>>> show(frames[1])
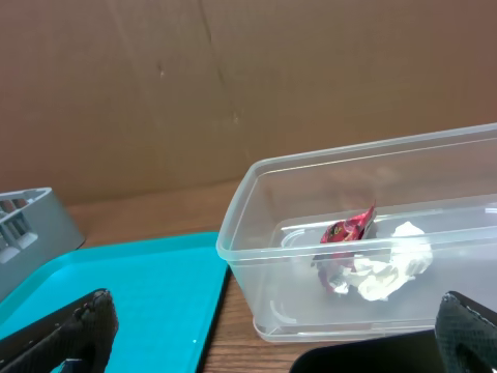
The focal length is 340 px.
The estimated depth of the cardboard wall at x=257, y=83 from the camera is 577 mm.
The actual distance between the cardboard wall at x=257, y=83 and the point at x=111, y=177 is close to 370 mm.
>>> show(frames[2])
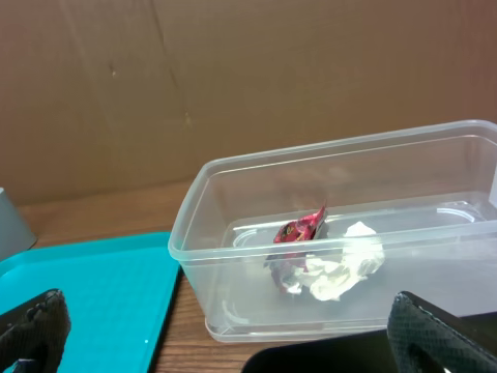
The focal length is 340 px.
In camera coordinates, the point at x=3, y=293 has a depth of 437 mm.
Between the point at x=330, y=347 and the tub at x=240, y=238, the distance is 216 mm.
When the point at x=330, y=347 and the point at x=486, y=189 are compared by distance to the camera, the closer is the point at x=330, y=347.
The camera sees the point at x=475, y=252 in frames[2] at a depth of 249 mm.
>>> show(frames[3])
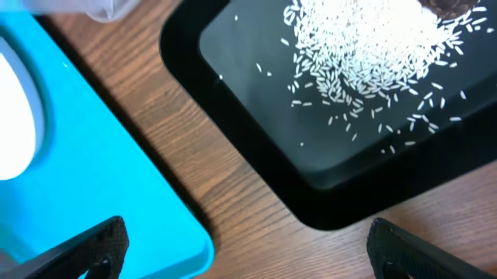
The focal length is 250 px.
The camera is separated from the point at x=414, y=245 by 70 mm.
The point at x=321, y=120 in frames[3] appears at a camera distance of 195 mm.
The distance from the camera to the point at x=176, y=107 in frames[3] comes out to 226 mm.
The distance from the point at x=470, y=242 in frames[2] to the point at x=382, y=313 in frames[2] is 91 mm.
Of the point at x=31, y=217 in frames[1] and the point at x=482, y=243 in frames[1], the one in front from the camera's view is the point at x=482, y=243 in frames[1].
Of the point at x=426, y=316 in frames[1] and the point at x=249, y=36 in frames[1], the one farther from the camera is the point at x=249, y=36 in frames[1].
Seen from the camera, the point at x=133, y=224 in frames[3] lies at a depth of 296 mm.
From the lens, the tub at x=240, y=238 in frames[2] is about 442 mm away.
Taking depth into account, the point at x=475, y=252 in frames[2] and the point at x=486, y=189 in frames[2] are 183 mm apart.
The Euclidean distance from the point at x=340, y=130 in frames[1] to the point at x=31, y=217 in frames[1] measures 509 mm.
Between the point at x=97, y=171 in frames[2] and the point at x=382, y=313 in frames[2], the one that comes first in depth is the point at x=382, y=313 in frames[2].
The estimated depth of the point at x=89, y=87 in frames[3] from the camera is 228 mm.
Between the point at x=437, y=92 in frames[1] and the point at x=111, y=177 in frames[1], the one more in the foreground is the point at x=437, y=92 in frames[1].
